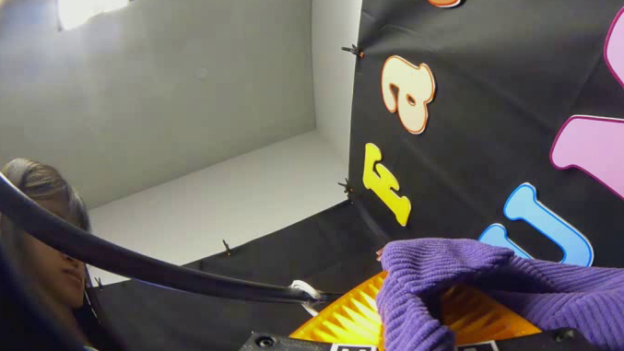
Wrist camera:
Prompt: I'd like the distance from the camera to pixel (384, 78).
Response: Approx. 0.82 m.

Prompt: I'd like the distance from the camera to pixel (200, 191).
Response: Approx. 2.36 m.

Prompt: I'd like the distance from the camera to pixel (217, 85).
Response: Approx. 2.02 m.

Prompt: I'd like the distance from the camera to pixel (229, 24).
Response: Approx. 1.72 m.

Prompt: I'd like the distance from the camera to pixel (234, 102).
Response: Approx. 2.20 m.

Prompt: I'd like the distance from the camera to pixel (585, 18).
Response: Approx. 0.22 m.

